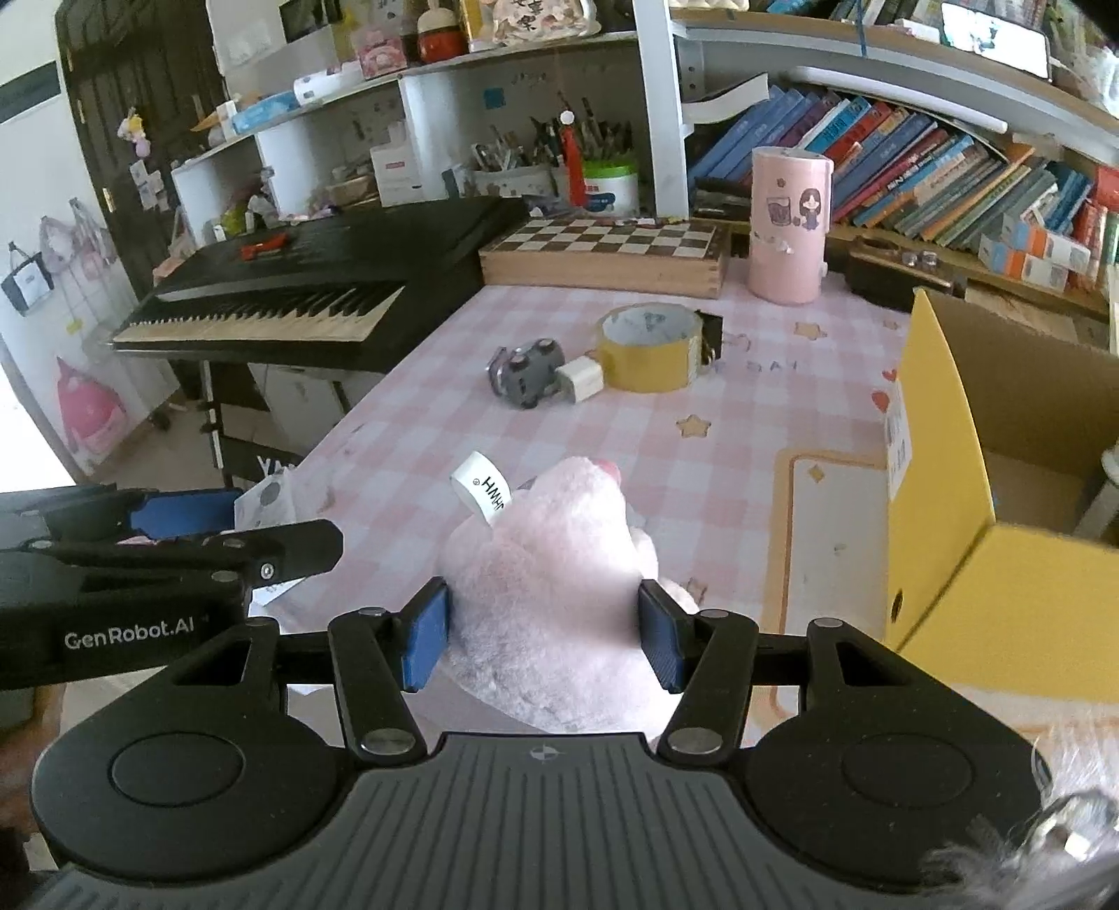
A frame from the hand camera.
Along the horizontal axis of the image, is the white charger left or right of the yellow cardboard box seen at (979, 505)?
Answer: left
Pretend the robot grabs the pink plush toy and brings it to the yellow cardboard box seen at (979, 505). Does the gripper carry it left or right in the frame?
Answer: right
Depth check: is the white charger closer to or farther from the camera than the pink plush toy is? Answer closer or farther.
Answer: farther
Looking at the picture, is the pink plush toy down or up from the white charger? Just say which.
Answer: down
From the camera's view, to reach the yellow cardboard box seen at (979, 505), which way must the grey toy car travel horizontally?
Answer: right
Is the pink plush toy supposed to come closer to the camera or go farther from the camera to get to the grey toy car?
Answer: farther
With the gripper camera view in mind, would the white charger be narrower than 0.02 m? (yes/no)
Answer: No
